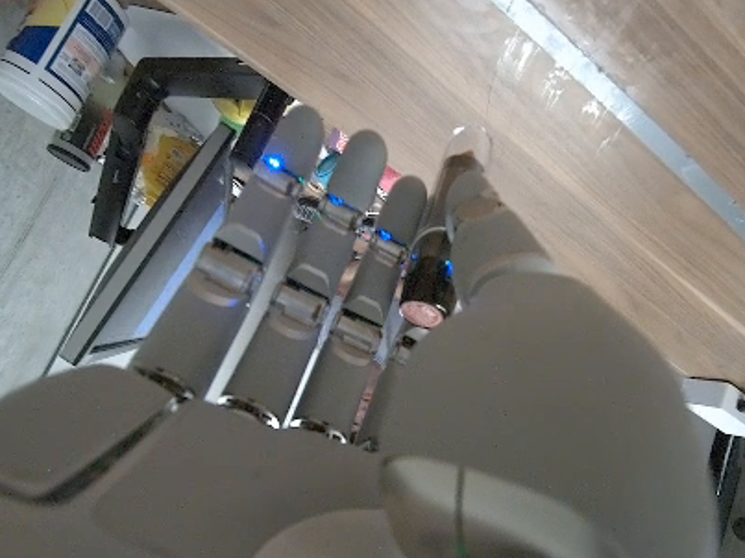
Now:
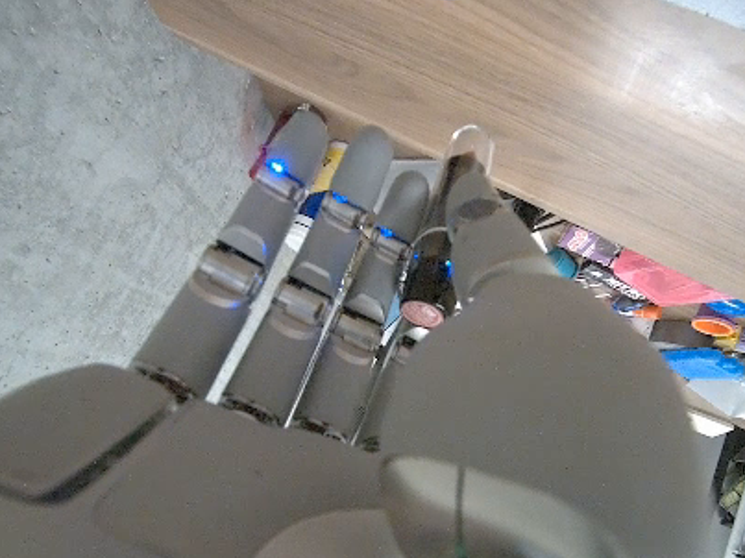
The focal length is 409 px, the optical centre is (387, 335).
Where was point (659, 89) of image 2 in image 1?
out of view
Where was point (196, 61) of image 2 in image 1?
out of view
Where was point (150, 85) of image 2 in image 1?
out of view
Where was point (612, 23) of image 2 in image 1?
out of view
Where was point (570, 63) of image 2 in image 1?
out of view
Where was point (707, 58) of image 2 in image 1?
out of view
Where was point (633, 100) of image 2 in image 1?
out of view
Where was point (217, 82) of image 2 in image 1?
out of view
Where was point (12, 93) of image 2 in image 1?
out of view
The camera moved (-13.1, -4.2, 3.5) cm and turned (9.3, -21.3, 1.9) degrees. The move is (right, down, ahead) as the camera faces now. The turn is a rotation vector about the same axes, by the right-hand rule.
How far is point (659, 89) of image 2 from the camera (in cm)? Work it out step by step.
In image 1: out of view, so can't triangulate
Depth ≈ 30.3 cm
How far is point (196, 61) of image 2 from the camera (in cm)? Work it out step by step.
In image 1: out of view, so can't triangulate
Depth ≈ 60.7 cm
